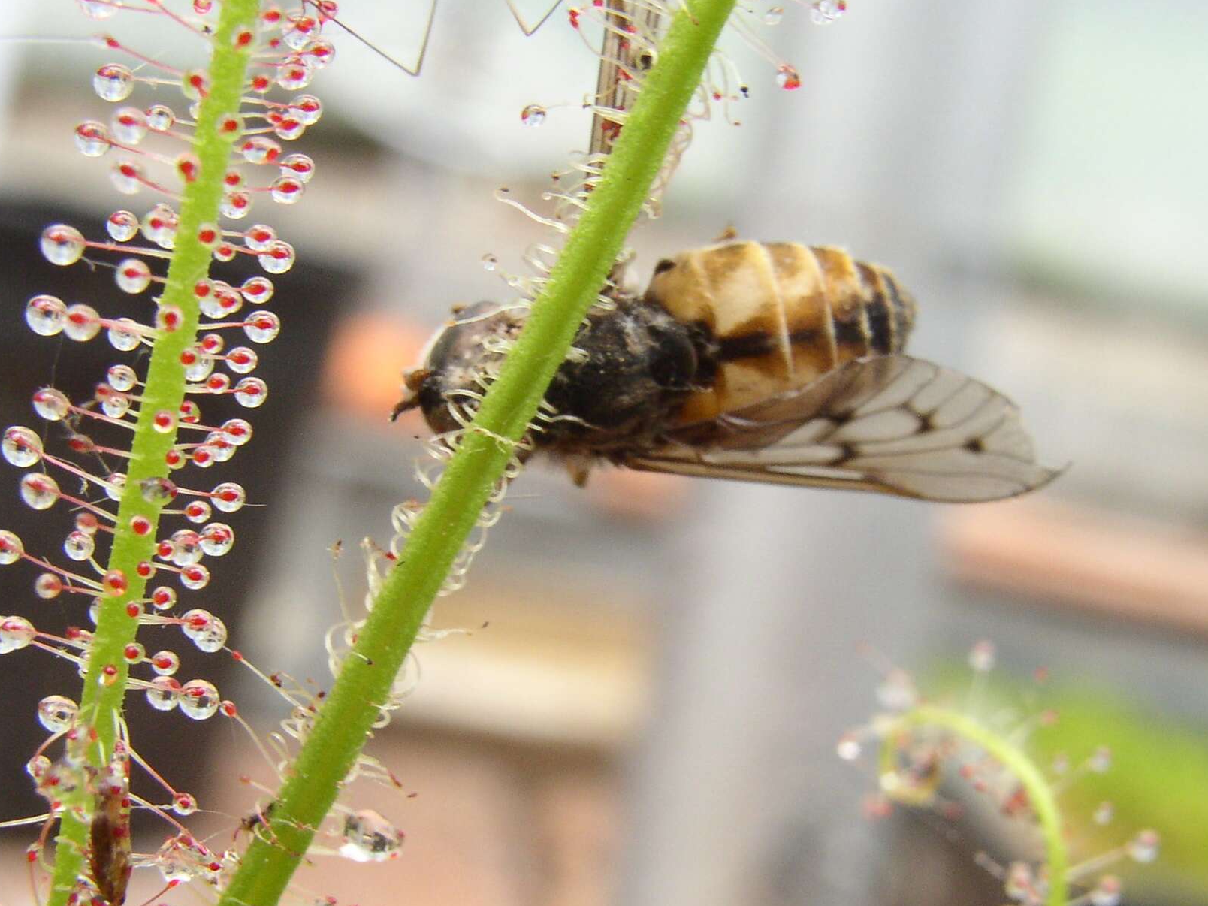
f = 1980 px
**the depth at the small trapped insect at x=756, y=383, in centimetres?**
The depth is 5.8cm.

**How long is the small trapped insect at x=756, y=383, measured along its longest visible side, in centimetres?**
I'd put the small trapped insect at x=756, y=383 at 1.7cm.

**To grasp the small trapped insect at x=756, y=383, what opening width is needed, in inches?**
roughly 0.3in

